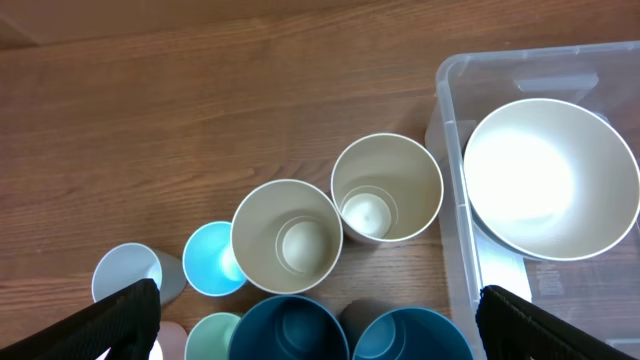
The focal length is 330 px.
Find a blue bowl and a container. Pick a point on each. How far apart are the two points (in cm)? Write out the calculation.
Blue bowl: pixel (216, 278), depth ≈ 36.7 cm
Container: pixel (585, 290), depth ≈ 38.5 cm
Gap in the image plane ≈ 43.6 cm
Depth gap = 38.5 - 36.7 = 1.8 cm
Straight-line distance = √(gap in the image plane² + depth gap²) = √(43.6² + 1.8²) = 43.6 cm
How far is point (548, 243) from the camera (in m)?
0.35
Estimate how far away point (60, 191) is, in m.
0.46
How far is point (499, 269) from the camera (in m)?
0.40
